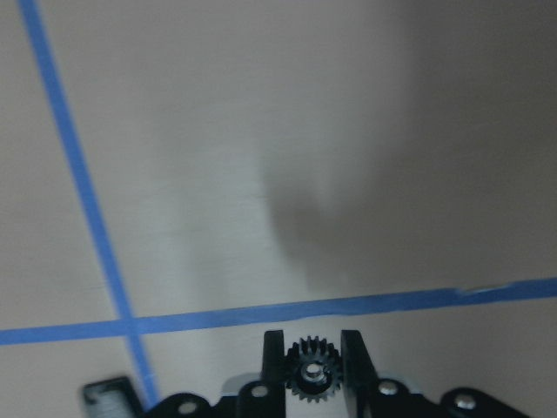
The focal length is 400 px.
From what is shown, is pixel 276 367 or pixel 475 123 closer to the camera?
pixel 276 367

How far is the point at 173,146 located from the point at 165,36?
2.00 inches

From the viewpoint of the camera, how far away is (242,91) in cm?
18.8

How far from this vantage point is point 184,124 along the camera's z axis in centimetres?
19.6

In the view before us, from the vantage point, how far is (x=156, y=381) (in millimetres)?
234

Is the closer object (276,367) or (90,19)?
(276,367)

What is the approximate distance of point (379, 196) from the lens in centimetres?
19.1

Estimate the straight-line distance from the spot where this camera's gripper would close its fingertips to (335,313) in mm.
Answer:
51

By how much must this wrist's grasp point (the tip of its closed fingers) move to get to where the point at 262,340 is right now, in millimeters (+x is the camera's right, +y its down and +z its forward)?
(-22, 13, 58)

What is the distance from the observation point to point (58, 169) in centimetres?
21.1

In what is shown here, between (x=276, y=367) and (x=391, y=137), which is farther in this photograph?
(x=391, y=137)

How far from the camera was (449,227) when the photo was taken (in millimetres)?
190

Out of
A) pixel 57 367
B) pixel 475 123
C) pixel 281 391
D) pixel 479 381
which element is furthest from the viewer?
pixel 57 367

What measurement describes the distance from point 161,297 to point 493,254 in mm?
171

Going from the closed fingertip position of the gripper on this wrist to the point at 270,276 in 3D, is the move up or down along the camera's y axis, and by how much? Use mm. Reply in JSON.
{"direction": "up", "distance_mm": 23}

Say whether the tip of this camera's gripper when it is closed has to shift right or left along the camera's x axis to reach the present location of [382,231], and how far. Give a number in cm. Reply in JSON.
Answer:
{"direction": "right", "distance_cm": 3.7}

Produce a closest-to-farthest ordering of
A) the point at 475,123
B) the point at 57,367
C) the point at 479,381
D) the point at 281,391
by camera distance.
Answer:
the point at 281,391, the point at 475,123, the point at 479,381, the point at 57,367

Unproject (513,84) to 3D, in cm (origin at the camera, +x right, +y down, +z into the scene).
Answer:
(10.0, -5.4, 17.2)

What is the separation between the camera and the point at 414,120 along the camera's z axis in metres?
0.18

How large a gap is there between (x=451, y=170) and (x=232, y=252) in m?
0.11

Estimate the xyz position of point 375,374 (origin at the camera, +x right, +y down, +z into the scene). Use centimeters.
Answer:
(2.9, 4.9, 12.1)

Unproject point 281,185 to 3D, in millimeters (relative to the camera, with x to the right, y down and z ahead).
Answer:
(0, -12, 197)

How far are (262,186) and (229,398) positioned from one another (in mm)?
110

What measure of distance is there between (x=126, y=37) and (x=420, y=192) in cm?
15.6

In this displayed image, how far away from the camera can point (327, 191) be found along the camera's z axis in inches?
7.65

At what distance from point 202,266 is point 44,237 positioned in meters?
0.09

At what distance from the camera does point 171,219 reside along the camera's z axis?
0.685ft
